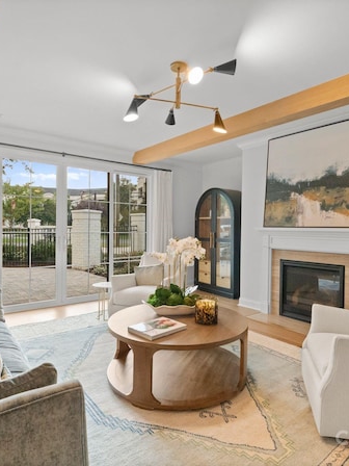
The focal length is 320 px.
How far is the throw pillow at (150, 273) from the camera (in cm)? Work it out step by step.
Opposite edges: (134, 273), (163, 273)
Physical span ≈ 38.9 cm
Span in pixels = 163 - 134 = 29 px
Distance = focal length · physical span / span in pixels = 320 · 38.9 / 29 = 429.2 cm
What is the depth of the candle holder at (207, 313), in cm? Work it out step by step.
Opposite edges: (206, 298), (206, 325)
Physical span ≈ 20.6 cm
Span in pixels = 325 - 298 = 27 px
Distance = focal length · physical span / span in pixels = 320 · 20.6 / 27 = 244.1 cm
